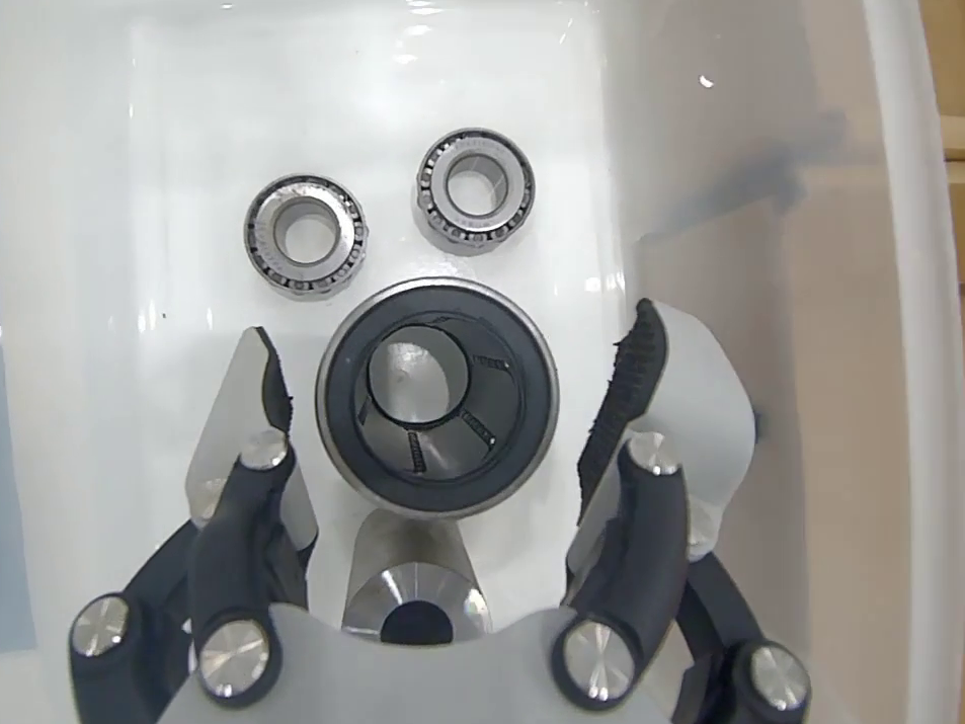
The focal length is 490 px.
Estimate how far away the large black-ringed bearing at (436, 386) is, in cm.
10.5
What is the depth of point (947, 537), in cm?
8.1
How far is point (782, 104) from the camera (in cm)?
10.5
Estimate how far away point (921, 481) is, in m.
0.083
